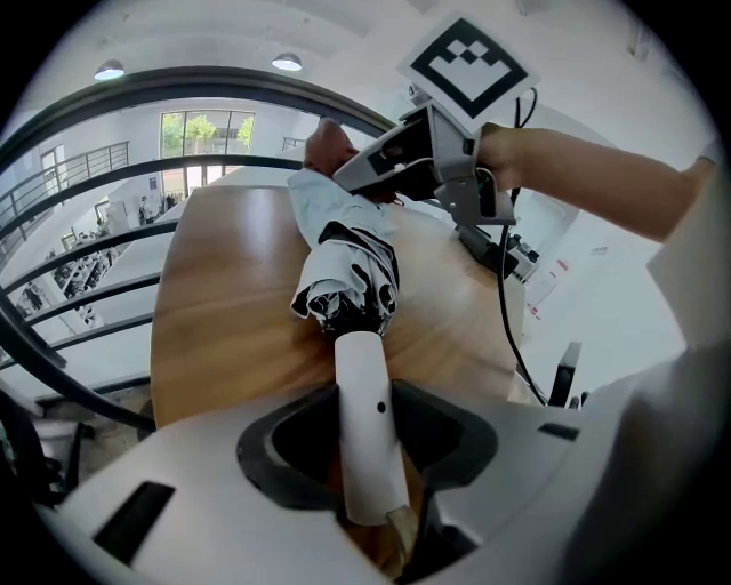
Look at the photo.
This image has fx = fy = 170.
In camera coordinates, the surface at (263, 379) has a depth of 9.4 centimetres.
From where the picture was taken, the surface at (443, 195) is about 13.7 centimetres away.
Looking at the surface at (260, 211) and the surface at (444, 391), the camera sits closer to the surface at (444, 391).
